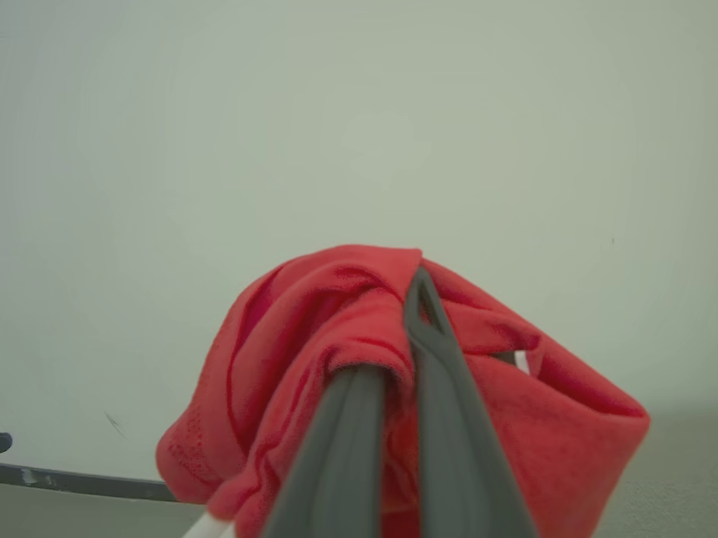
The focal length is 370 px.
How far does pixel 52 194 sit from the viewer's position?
58.0 cm

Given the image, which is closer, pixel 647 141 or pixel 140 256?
pixel 647 141

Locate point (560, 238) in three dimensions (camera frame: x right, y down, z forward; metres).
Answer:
(0.308, -0.046, 0.549)

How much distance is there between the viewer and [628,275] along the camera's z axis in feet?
1.82

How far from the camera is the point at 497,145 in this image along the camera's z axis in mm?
520

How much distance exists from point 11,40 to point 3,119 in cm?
11.1

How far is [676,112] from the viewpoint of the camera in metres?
0.49

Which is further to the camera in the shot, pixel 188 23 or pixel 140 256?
pixel 140 256

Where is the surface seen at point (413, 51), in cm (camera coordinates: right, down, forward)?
(7.5, -29.5, 49.6)

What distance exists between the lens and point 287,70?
0.51 m

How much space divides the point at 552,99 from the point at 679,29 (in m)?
0.20

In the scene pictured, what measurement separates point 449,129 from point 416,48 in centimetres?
11.5

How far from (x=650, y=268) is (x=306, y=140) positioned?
0.56 m

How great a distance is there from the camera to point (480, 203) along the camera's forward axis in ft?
1.79

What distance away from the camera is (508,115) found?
0.51 meters

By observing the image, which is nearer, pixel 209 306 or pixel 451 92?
pixel 451 92

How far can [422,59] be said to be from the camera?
1.634 feet

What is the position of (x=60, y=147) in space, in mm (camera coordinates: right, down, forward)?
(-439, -179, 560)

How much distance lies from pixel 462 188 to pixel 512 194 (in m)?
0.07

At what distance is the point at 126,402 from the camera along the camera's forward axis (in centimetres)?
67.6

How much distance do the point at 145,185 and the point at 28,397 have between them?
0.47m
